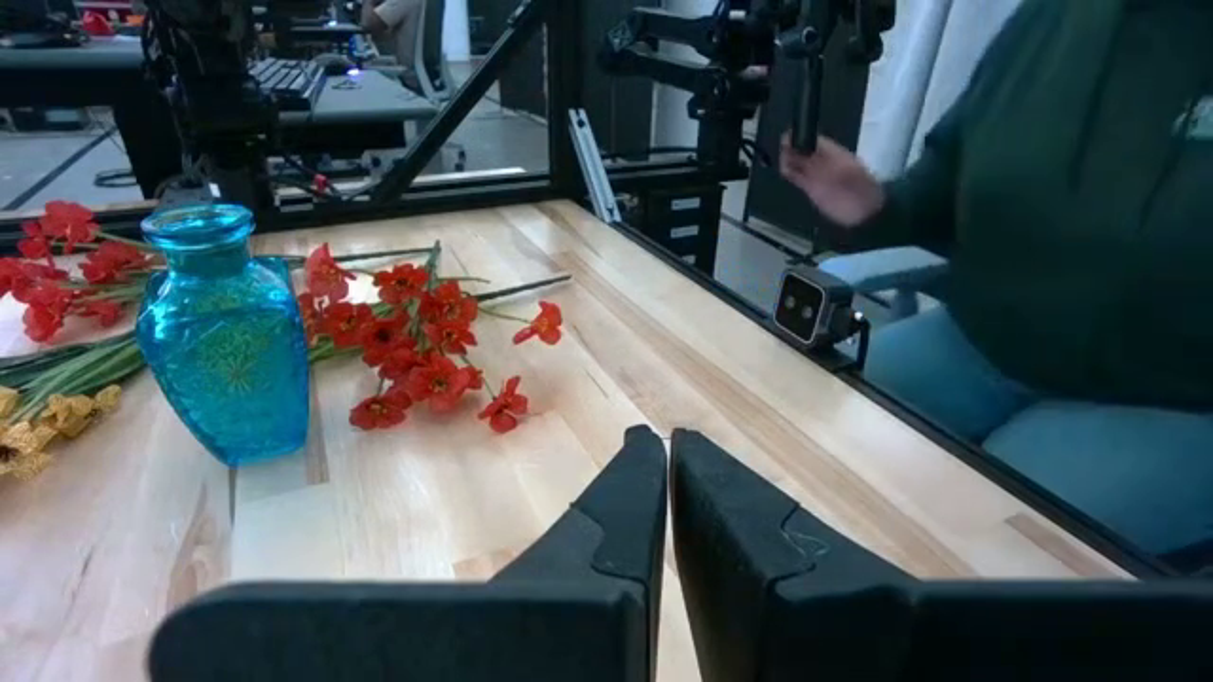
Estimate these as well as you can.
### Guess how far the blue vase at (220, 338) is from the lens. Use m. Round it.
0.28m.

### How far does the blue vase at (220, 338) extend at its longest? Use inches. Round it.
5in.

